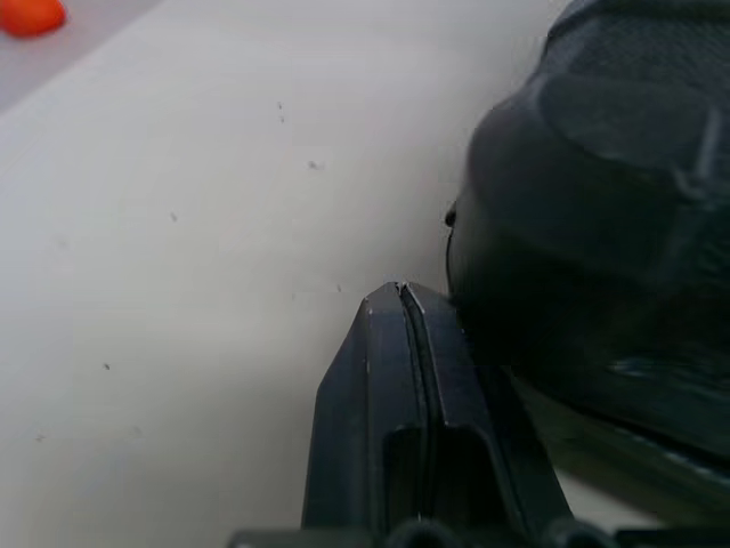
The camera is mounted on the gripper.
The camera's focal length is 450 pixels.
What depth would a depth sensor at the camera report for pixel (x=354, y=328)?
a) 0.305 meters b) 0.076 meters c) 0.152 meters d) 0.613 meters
b
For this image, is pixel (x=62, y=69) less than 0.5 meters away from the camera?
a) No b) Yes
b
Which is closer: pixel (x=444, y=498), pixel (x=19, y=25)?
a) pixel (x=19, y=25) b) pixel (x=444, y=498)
b
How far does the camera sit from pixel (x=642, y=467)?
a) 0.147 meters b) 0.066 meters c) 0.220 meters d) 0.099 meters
b
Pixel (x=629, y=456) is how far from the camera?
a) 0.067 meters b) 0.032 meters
a
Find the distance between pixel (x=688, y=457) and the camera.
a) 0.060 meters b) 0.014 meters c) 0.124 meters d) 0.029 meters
a
